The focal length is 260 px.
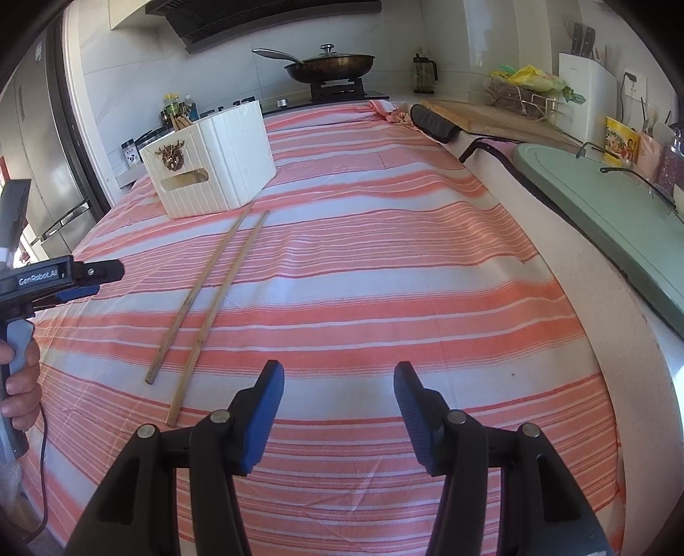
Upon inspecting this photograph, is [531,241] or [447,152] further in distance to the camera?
[447,152]

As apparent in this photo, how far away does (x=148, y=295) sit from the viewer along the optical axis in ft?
0.70

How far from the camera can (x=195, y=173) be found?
10.34 inches

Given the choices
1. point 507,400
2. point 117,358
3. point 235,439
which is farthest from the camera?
point 117,358

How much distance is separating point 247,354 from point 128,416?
10.7 cm

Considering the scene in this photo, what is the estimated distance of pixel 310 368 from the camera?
0.475 ft

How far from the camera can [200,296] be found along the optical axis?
0.654ft

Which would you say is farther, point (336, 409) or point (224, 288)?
point (224, 288)

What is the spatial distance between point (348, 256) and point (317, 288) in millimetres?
40

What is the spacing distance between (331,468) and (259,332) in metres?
0.10

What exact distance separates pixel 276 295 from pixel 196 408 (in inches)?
3.82

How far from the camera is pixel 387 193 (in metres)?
0.27

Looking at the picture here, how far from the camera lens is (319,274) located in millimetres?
196

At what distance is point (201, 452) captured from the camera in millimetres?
57

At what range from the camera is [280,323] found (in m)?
0.17

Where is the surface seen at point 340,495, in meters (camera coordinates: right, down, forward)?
(0.001, 0.091, 0.095)

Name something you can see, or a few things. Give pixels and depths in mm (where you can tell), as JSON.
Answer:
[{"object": "green sink cover", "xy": [607, 210]}, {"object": "wooden cutting board", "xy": [492, 116], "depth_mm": 289}, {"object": "striped cloth", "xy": [385, 257], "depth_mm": 199}, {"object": "cream ribbed utensil holder", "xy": [214, 167], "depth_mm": 254}, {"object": "lidded pan", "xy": [329, 64]}]

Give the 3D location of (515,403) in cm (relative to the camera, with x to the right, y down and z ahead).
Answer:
(9.4, 5.7, 10.7)
